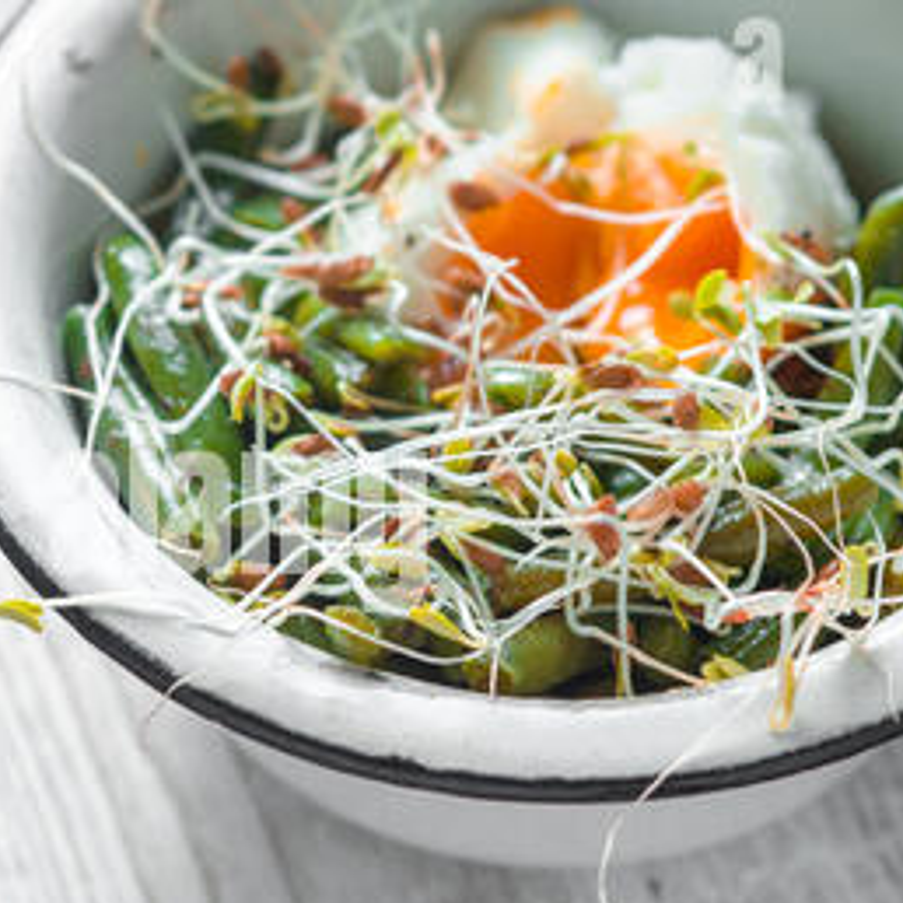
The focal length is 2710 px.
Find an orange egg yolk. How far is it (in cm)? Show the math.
Pixel: (610, 243)
Edge pixels: (474, 236), (743, 243)
Size in the image = √((743 − 474)² + (243 − 236)²) = 269 px
Actual size ≈ 3.2 cm
Depth = focal length × actual size / size in the image = 2710 × 3.2 / 269 = 32.2 cm
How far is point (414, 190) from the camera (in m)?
0.323
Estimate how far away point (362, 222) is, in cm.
32.5
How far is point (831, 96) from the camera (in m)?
0.336
